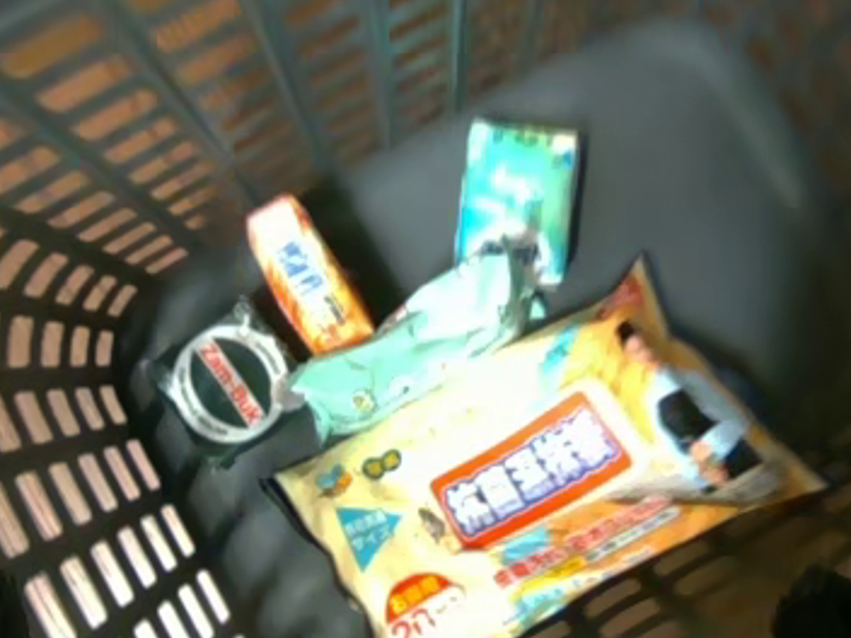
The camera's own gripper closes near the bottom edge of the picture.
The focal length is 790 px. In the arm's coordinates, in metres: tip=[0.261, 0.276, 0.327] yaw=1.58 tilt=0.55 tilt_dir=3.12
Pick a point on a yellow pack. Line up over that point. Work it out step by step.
Yellow pack: pixel (579, 455)
Spot straight below the gripper: (382, 463)
Offset right in the image ≈ 0.086 m
Offset up in the image ≈ 0.005 m
Image right, in the arm's axes = (cos(yaw), sin(yaw)) = (cos(1.58), sin(1.58)) = (-0.009, 1.000)
Image up, in the arm's axes = (-sin(yaw), cos(yaw)) = (-1.000, -0.009)
Move = offset right * image right + offset up * image up = 0.086 * (-0.009, 1.000) + 0.005 * (-1.000, -0.009) = (-0.006, 0.086) m
Goal = tip + move = (0.261, 0.276) + (-0.006, 0.086) = (0.255, 0.362) m
Length of the move = sqrt((-0.006)^2 + 0.086^2) = 0.086 m
Already lined up (within 0.02 m)? 0.086 >= 0.02, so no
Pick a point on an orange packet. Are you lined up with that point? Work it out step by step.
Orange packet: pixel (322, 305)
Spot straight below the gripper: (382, 463)
Offset right in the image ≈ -0.027 m
Offset up in the image ≈ 0.070 m
Image right, in the arm's axes = (cos(yaw), sin(yaw)) = (cos(1.58), sin(1.58)) = (-0.009, 1.000)
Image up, in the arm's axes = (-sin(yaw), cos(yaw)) = (-1.000, -0.009)
Move = offset right * image right + offset up * image up = -0.027 * (-0.009, 1.000) + 0.070 * (-1.000, -0.009) = (-0.070, -0.028) m
Goal = tip + move = (0.261, 0.276) + (-0.070, -0.028) = (0.191, 0.248) m
Length of the move = sqrt((-0.070)^2 + (-0.028)^2) = 0.075 m
Lined up (within 0.02 m)? 0.075 >= 0.02, so no
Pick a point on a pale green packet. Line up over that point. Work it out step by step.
Pale green packet: pixel (462, 317)
Spot straight below the gripper: (382, 463)
Offset right in the image ≈ 0.035 m
Offset up in the image ≈ 0.066 m
Image right, in the arm's axes = (cos(yaw), sin(yaw)) = (cos(1.58), sin(1.58)) = (-0.009, 1.000)
Image up, in the arm's axes = (-sin(yaw), cos(yaw)) = (-1.000, -0.009)
Move = offset right * image right + offset up * image up = 0.035 * (-0.009, 1.000) + 0.066 * (-1.000, -0.009) = (-0.066, 0.034) m
Goal = tip + move = (0.261, 0.276) + (-0.066, 0.034) = (0.195, 0.310) m
Length of the move = sqrt((-0.066)^2 + 0.034^2) = 0.074 m
Already lined up (within 0.02 m)? 0.074 >= 0.02, so no
